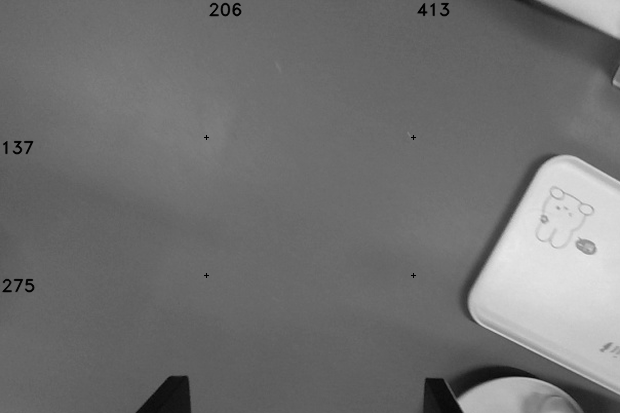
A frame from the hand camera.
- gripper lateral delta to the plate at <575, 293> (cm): 30.3 right
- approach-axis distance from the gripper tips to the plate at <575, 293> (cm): 31.2
